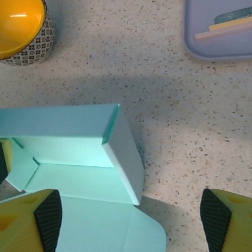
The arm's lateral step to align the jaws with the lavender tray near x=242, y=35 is 13.0 cm right.
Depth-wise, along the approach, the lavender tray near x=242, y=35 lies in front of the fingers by 20.7 cm.
